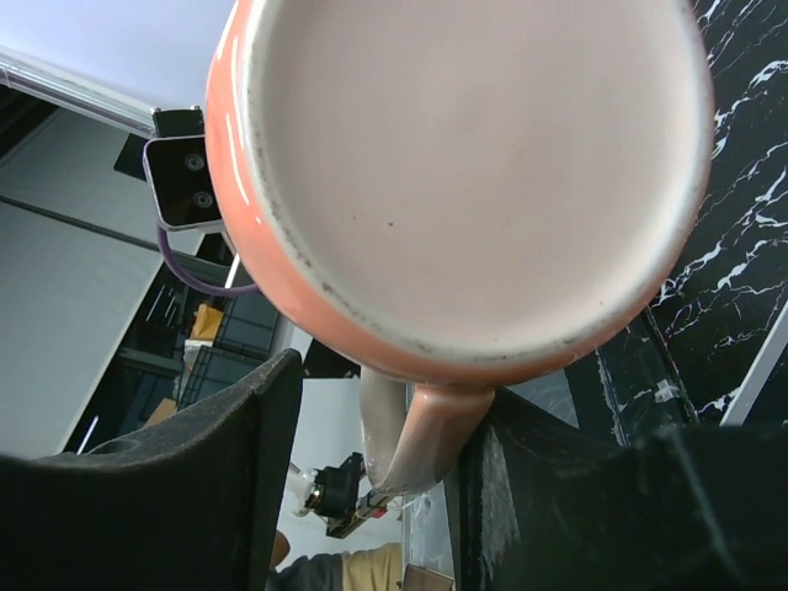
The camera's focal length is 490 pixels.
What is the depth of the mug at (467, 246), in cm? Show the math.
Actual size ≈ 7.1 cm
Opposite edges: (235, 246), (681, 246)
Apparent size = 681 - 235 = 446 px
Distance = focal length · actual size / apparent size = 490 · 7.1 / 446 = 7.8 cm
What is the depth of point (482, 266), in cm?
7.2
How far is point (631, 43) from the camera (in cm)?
7.4
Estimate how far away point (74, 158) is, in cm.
312.4
